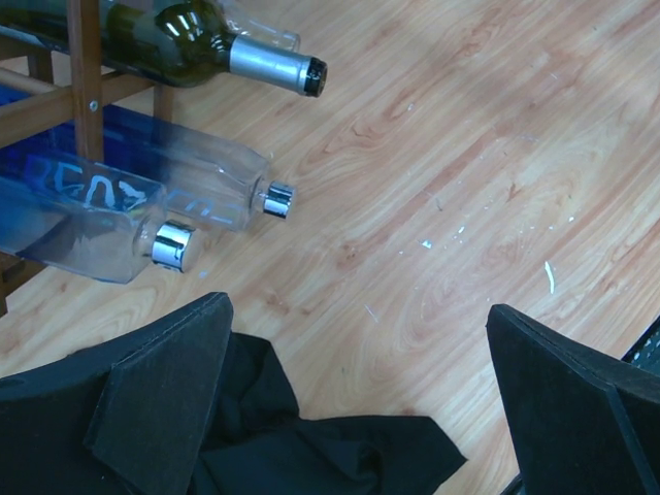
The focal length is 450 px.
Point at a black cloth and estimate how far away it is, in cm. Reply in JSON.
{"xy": [270, 453], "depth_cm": 35.5}
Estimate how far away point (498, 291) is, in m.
0.468
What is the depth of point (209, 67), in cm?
33.0
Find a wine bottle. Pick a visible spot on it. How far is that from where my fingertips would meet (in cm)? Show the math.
Where the fingertips would meet: at (357, 307), depth ≈ 14.9 cm
Wine bottle: at (92, 227), depth ≈ 28.5 cm
Ahead = object depth - fingertip depth = 28.5 - 14.9 = 13.6 cm
Right of the fingertips ≈ -17.2 cm
Down from the fingertips ≈ -3.4 cm
Straight-line distance = sqrt(ahead^2 + right^2 + down^2) = sqrt(13.6^2 + (-17.2)^2 + (-3.4)^2) = 22.2 cm
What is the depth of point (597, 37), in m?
0.543
